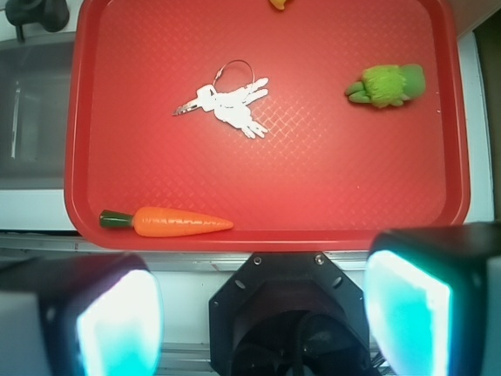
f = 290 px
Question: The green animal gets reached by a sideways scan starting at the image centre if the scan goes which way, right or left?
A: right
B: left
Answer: A

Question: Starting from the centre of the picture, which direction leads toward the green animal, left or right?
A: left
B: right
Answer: B

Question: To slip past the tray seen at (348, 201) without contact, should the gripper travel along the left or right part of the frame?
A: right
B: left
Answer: B

